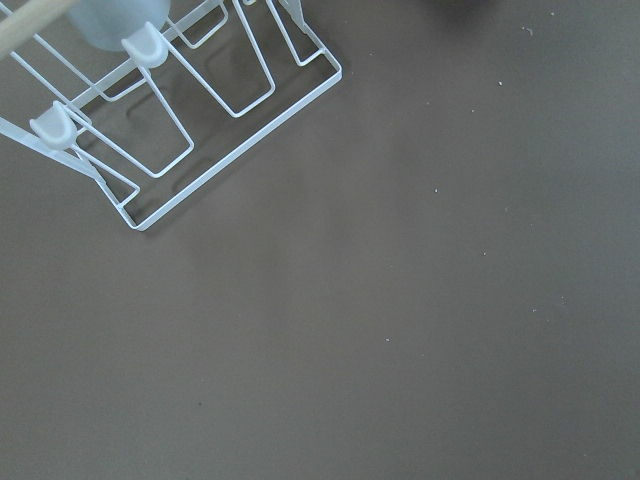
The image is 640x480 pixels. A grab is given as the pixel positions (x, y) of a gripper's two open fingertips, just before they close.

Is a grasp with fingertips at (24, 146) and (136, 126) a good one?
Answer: Yes

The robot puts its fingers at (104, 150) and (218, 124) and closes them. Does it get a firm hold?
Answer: No

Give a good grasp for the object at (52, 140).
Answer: [[50, 161], [110, 123]]

